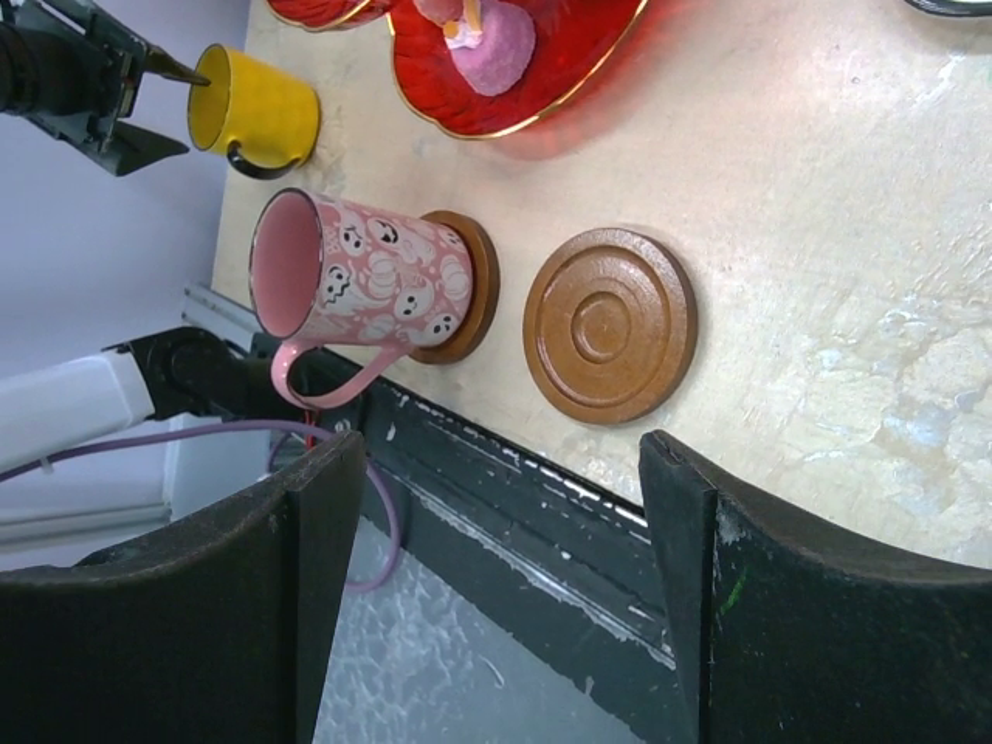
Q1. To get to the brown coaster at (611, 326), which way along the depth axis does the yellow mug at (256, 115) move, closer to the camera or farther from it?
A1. Closer.

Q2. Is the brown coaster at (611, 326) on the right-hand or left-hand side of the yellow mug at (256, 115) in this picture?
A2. Right.

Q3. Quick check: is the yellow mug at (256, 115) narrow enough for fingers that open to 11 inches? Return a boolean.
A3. True

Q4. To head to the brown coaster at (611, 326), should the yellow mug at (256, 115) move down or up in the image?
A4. Down.

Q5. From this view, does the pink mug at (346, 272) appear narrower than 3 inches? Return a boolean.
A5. False

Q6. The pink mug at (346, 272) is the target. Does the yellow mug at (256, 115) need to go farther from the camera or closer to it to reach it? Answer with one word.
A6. Closer.

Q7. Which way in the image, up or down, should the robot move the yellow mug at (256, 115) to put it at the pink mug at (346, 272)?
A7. Down.

